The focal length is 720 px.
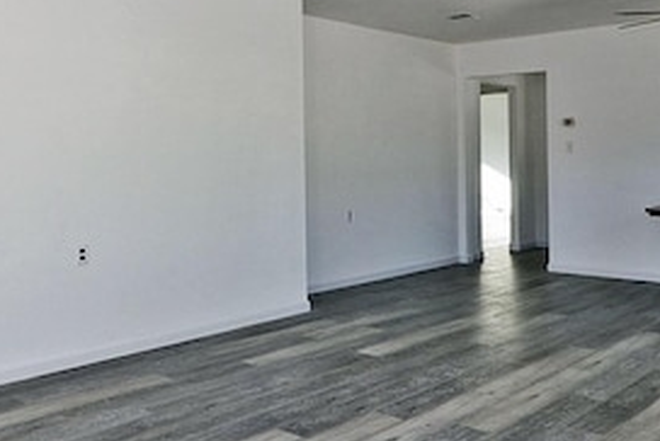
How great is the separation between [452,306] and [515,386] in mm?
2117

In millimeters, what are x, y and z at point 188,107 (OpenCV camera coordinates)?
(-1006, -790, 4959)

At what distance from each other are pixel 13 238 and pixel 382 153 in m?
4.28

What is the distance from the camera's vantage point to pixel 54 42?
415 centimetres

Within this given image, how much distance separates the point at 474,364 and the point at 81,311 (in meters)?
2.42

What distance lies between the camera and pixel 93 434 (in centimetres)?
327

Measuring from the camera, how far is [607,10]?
6.78m

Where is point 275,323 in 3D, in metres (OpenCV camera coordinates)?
(-0.44, 0.79, 5.54)

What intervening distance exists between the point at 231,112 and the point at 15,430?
2777 millimetres

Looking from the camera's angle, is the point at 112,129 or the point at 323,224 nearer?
the point at 112,129

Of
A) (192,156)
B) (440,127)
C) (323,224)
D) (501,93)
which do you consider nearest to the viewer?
(192,156)

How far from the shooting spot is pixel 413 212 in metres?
7.98

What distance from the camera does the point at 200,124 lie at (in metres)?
5.05

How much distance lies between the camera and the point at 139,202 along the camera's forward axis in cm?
468

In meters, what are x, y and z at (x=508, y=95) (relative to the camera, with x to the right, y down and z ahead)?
(2.32, -1.67, 9.88)

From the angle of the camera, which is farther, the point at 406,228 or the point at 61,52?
the point at 406,228

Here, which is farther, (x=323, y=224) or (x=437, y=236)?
(x=437, y=236)

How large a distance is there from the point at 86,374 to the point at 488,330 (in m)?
2.83

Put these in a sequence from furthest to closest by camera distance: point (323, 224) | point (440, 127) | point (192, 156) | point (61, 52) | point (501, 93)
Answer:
point (501, 93) > point (440, 127) > point (323, 224) > point (192, 156) > point (61, 52)

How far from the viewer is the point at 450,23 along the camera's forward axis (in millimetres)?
7105

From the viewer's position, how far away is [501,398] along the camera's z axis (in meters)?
3.89

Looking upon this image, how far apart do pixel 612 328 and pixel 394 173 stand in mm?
2901

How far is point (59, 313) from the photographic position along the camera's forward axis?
4249 millimetres
